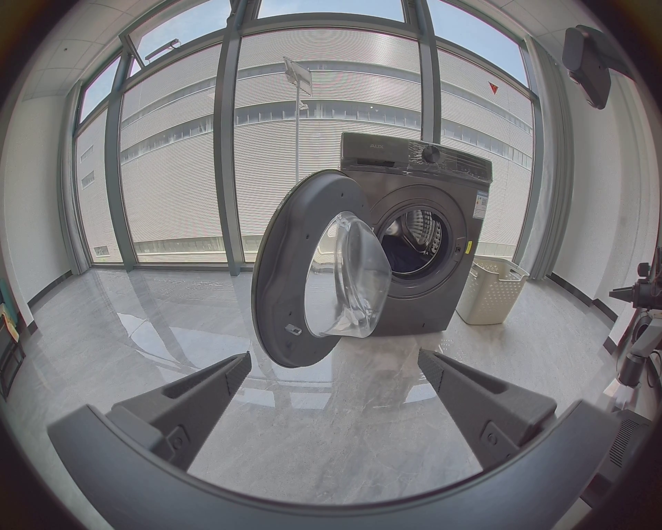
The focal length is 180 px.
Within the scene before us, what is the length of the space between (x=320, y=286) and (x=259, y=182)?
48.31 inches

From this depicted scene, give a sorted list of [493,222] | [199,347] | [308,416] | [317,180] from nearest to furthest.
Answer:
[317,180] < [308,416] < [199,347] < [493,222]

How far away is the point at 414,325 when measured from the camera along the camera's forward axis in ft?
2.575

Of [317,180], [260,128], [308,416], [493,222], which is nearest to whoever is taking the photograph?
[317,180]

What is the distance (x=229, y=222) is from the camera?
1.194m

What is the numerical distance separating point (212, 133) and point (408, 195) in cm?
143.2

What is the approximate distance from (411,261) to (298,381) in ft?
2.327

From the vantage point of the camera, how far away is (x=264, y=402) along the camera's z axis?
0.510 meters

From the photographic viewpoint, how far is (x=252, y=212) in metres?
1.307

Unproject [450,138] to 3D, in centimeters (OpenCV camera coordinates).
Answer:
(88.7, -93.2, 99.3)

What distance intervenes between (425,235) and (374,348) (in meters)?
0.643

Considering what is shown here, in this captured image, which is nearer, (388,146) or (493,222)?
(388,146)

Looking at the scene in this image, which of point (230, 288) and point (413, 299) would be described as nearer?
point (413, 299)

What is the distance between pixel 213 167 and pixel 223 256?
0.743 metres

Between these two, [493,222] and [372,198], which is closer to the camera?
[372,198]

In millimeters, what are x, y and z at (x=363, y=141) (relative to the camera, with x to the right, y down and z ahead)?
(102, -377, 478)

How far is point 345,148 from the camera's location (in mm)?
486

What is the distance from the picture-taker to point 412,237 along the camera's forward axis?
2.978 ft

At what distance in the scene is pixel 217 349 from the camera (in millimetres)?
699

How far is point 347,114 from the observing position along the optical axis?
1.017 meters

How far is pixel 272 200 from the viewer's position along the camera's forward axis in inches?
50.14

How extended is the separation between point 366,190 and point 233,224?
1.111 m

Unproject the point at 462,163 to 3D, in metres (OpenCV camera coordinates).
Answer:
(0.458, -0.351, 0.483)
